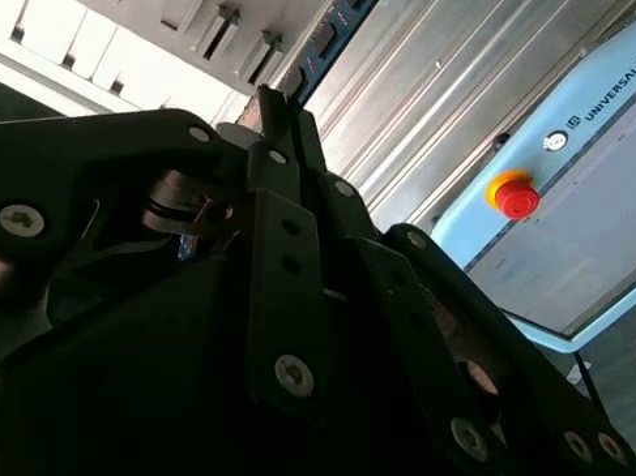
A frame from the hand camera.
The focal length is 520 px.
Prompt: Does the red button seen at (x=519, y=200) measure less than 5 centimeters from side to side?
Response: Yes.

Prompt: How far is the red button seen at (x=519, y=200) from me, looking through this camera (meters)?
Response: The camera is 0.380 meters from the red button seen at (x=519, y=200).

